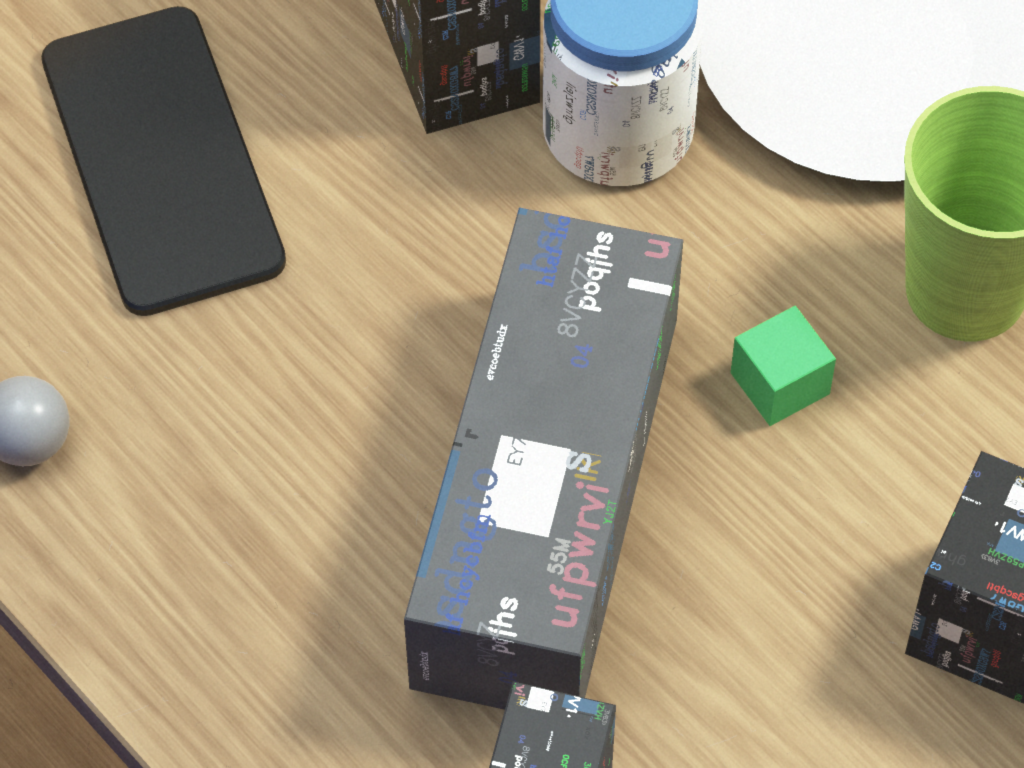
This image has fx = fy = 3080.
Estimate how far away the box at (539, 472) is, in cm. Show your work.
Real size ≈ 21.6 cm
Endpoints: (483, 704), (600, 223)
Size in the image = √((600 − 483)² + (704 − 223)²) = 495 px
Depth = focal length × real size / size in the image = 3080 × 21.6 / 495 = 134.4 cm
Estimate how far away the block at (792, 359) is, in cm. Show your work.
Real size ≈ 4.3 cm
Endpoints: (741, 387), (823, 343)
Size in the image = √((823 − 741)² + (387 − 343)²) = 93 px
Depth = focal length × real size / size in the image = 3080 × 4.3 / 93 = 142.4 cm
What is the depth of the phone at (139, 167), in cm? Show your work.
Real size ≈ 7.8 cm
Endpoints: (83, 186), (241, 133)
Size in the image = √((241 − 83)² + (186 − 133)²) = 167 px
Depth = focal length × real size / size in the image = 3080 × 7.8 / 167 = 143.9 cm
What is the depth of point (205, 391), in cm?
138.4
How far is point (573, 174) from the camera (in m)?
1.442
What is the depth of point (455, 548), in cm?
126.6
